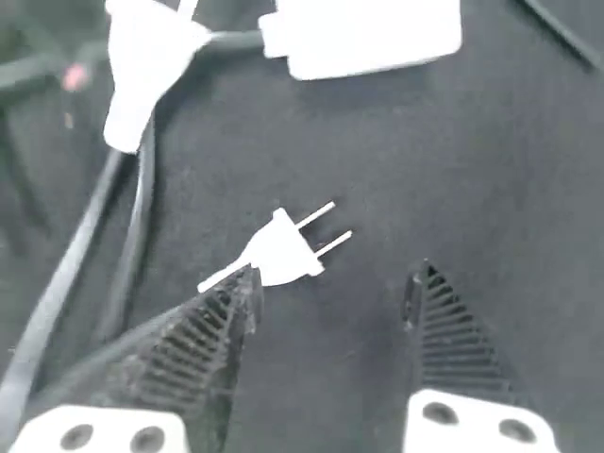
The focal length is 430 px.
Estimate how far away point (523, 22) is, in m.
0.157
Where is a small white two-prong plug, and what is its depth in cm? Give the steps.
Position in the image: (284, 250)
Endpoints: (265, 225), (281, 284)
Apparent span = sqrt((281 - 265)^2 + (284 - 225)^2) = 61 px
Actual span: about 2.2 cm
Depth = focal length * actual span / apparent span = 430 * 2.2 / 61 = 15.5 cm
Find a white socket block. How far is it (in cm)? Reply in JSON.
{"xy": [362, 38], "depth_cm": 12.8}
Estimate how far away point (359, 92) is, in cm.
14.8
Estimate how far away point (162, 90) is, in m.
0.126
